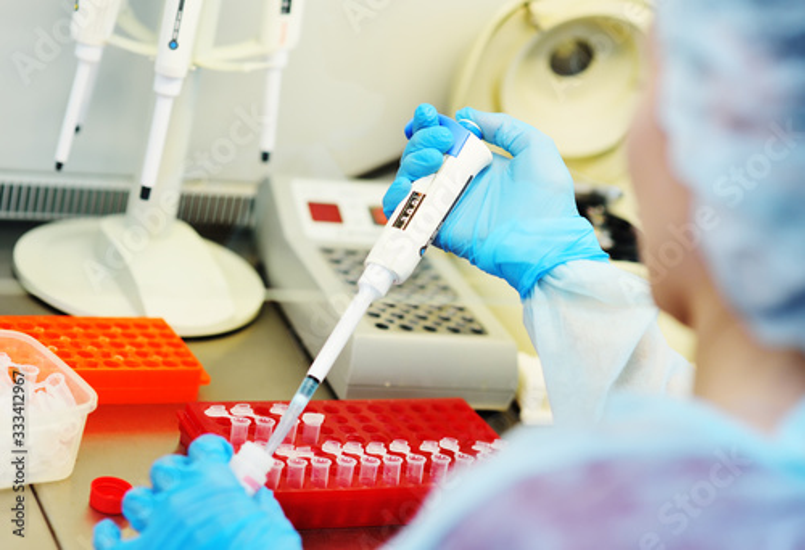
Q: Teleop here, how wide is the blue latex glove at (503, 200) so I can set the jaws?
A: 9.1 cm
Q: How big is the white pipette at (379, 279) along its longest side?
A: 24.1 cm
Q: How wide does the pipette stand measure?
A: 17.5 cm
